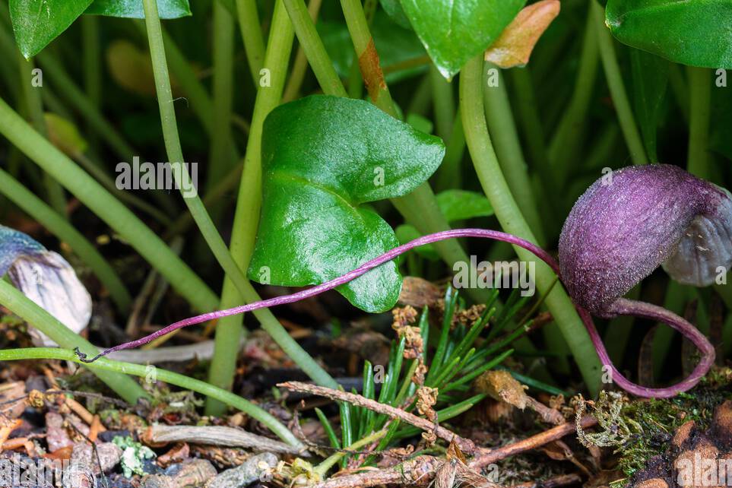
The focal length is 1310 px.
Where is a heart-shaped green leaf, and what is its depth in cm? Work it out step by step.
Position in the image: (335, 192)
Endpoints: (313, 283), (356, 99)
Apparent span = sqrt((356 - 313)^2 + (283 - 99)^2) = 189 px
Actual span: about 2.6 cm
Distance = focal length * actual span / apparent span = 1310 * 2.6 / 189 = 18.0 cm
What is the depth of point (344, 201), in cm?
18.4
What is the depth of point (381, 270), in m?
0.182
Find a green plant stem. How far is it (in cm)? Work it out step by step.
Position in the image: (519, 222)
Endpoints: (460, 74), (596, 391)
Apparent span = sqrt((596 - 460)^2 + (391 - 74)^2) = 345 px
Actual span: about 5.2 cm
Distance = focal length * actual span / apparent span = 1310 * 5.2 / 345 = 19.7 cm
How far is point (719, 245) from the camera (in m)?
0.195
